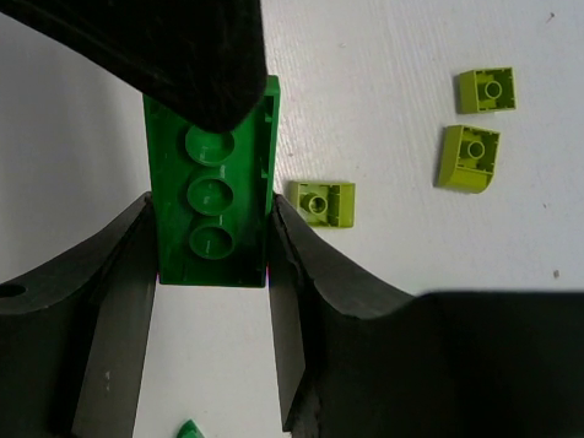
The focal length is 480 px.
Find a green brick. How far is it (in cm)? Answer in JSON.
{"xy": [325, 204], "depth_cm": 33.3}
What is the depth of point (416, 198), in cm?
36.5
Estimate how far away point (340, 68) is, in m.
0.357
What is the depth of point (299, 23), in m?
0.353
